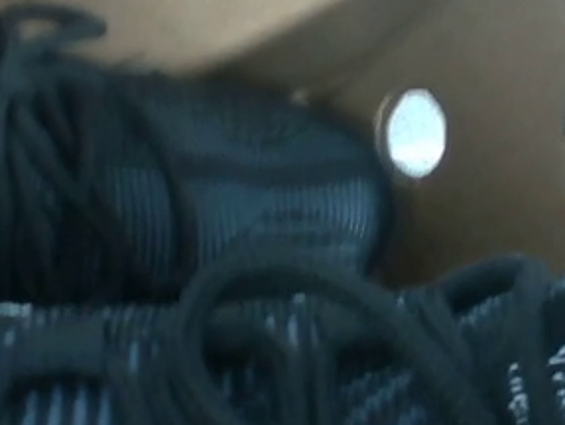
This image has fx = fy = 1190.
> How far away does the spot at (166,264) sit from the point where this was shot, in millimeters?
241 millimeters
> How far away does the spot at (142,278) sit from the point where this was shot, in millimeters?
233 millimeters
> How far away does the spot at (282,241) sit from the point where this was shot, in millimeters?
276 millimeters
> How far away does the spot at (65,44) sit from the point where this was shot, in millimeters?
226 millimeters
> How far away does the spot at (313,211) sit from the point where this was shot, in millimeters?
288 millimeters
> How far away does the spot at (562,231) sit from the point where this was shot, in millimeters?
310 millimeters
